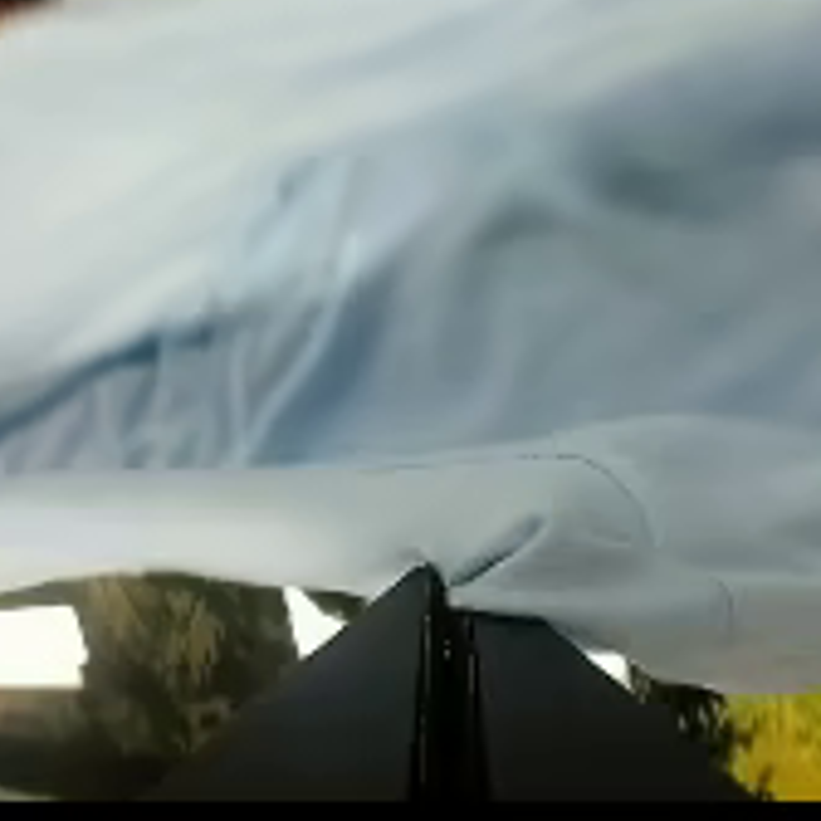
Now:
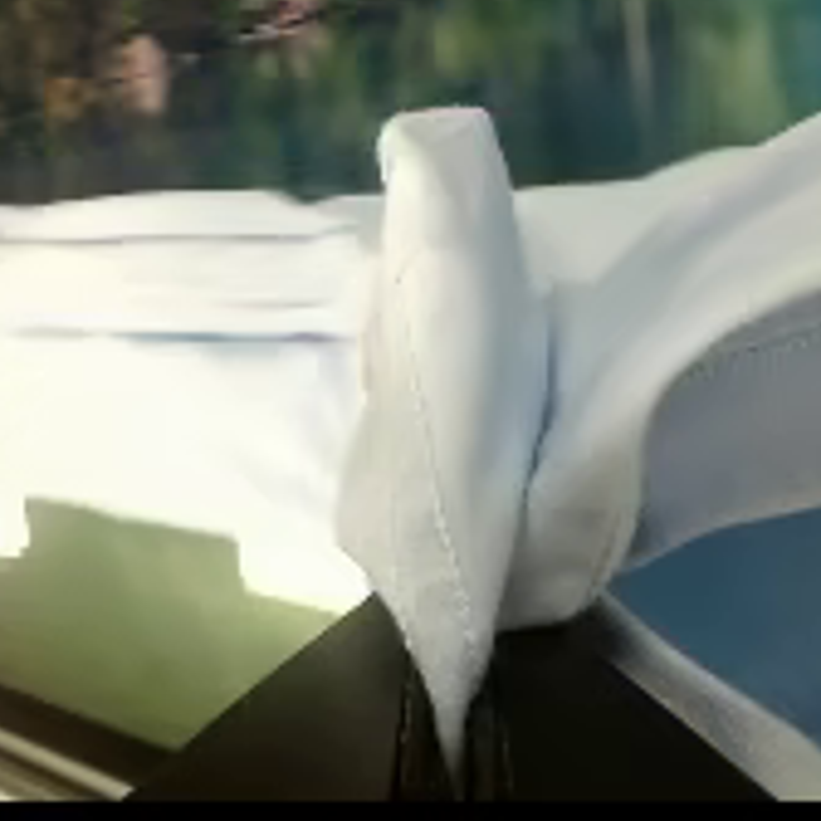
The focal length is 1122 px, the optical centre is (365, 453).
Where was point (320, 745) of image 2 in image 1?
on the gripper
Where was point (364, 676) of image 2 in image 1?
on the gripper
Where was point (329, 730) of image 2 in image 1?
on the gripper
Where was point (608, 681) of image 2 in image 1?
on the gripper
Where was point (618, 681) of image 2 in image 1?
on the gripper
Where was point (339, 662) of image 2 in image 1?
on the gripper
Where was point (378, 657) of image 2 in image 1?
on the gripper
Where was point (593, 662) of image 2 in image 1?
on the gripper
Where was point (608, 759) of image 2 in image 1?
on the gripper
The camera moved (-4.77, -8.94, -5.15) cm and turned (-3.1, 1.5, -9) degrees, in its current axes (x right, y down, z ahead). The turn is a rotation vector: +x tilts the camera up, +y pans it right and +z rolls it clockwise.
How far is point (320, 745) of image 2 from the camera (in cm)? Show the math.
Match in image 1: it moves with the camera, so can't triangulate
Depth by eye ~ 11.2 cm
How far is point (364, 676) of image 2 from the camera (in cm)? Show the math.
Match in image 1: it moves with the camera, so can't triangulate
Depth by eye ~ 13.0 cm
